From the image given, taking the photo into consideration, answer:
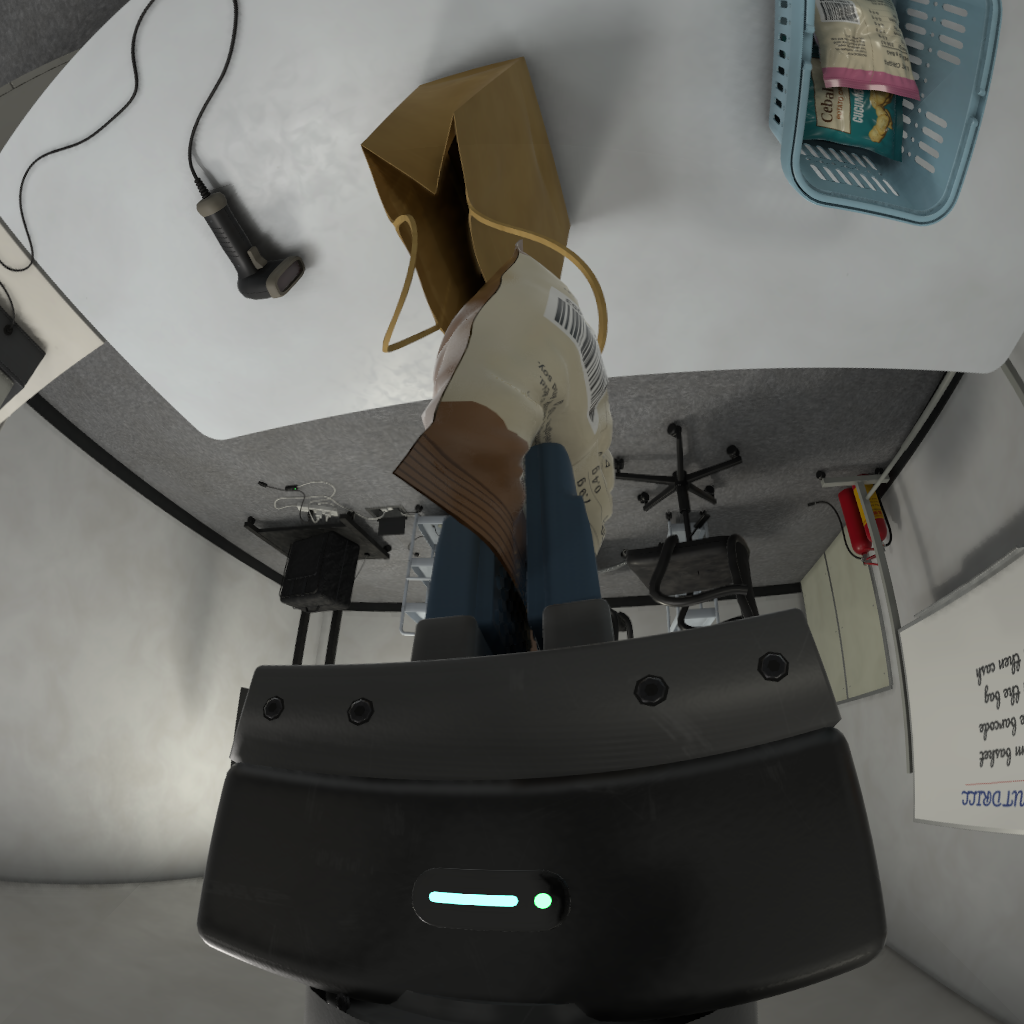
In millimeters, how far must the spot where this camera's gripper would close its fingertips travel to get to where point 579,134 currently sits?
421

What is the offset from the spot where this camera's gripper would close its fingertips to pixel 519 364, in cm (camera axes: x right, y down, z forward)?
(-0.3, -2.7, -3.8)

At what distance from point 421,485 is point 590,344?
0.076 meters

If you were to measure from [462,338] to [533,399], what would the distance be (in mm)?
20

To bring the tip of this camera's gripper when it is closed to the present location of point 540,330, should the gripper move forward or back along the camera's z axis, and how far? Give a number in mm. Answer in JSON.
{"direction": "back", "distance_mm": 26}

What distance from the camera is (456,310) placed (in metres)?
0.336

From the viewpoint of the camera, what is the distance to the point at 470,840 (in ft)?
0.157

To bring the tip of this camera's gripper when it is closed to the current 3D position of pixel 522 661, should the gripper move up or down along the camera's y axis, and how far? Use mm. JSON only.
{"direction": "down", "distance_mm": 25}

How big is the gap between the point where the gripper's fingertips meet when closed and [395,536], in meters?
2.952

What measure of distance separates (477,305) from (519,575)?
6.7 centimetres

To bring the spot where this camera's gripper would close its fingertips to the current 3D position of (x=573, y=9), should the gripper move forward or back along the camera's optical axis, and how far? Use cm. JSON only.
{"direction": "forward", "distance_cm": 9.7}

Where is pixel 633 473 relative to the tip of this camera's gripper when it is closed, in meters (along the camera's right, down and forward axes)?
(0.547, -0.172, 1.942)

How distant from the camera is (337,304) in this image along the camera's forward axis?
0.541 m

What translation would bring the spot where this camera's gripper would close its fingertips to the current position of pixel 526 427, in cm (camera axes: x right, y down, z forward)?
(-0.2, -1.2, -4.8)

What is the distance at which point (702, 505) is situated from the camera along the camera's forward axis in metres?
2.446

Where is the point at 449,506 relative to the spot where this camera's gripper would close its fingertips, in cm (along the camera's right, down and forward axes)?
(-1.4, 0.2, -6.0)

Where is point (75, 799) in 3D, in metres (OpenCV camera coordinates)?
(-2.544, 1.675, 1.494)

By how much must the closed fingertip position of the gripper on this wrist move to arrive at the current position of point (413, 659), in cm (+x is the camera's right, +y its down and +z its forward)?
(-2.1, 2.8, -5.4)

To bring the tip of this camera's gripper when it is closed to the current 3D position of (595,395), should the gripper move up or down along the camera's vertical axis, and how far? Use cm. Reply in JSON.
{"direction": "up", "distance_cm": 2.9}

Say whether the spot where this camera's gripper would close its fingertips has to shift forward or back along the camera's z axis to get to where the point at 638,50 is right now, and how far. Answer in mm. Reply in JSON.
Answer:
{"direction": "forward", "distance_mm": 126}
